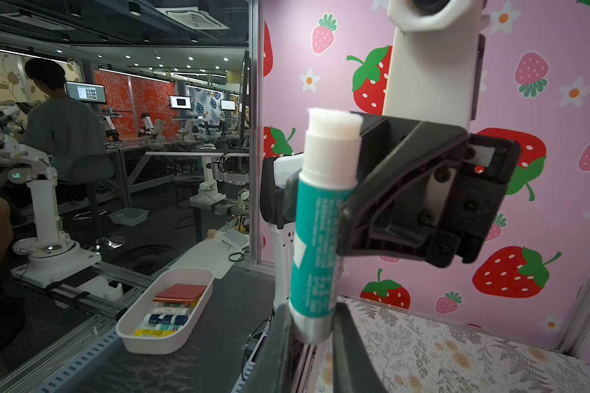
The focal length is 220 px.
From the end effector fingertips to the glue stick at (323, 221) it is 1.8 in.
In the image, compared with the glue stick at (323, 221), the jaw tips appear lower.
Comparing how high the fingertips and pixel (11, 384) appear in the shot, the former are higher.
